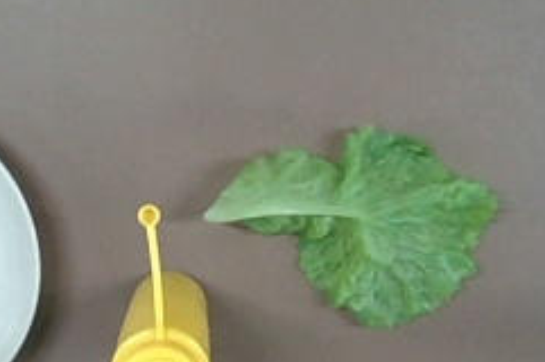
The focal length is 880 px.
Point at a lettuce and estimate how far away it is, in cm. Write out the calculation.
Pixel: (385, 220)
Edge pixels: (278, 154), (465, 281)
Size in pixels = √((465 - 278)² + (281 - 154)²) = 226 px
Physical size ≈ 13.9 cm
Depth = focal length · physical size / size in pixels = 880 · 13.9 / 226 = 54.1 cm
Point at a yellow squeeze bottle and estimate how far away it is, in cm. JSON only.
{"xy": [163, 349], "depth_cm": 40.7}
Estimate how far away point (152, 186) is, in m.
0.540
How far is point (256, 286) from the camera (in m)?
0.552
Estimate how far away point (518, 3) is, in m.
0.515
